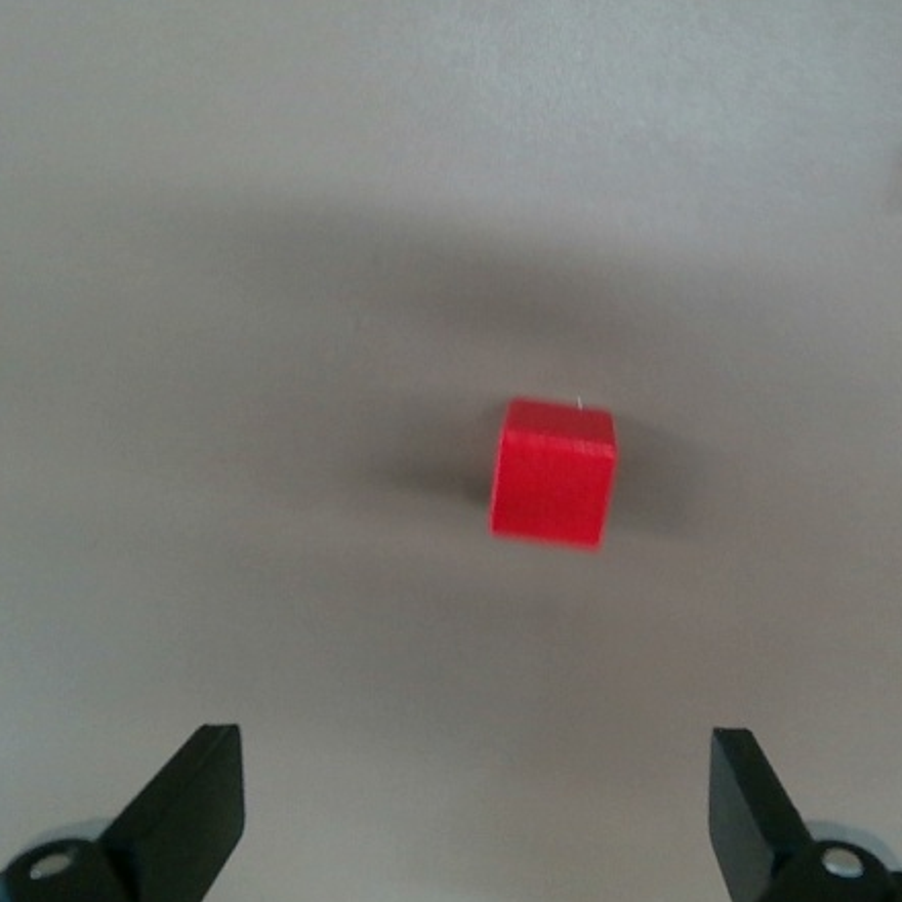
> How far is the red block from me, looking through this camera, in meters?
0.330 m.
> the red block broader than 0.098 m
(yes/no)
No.
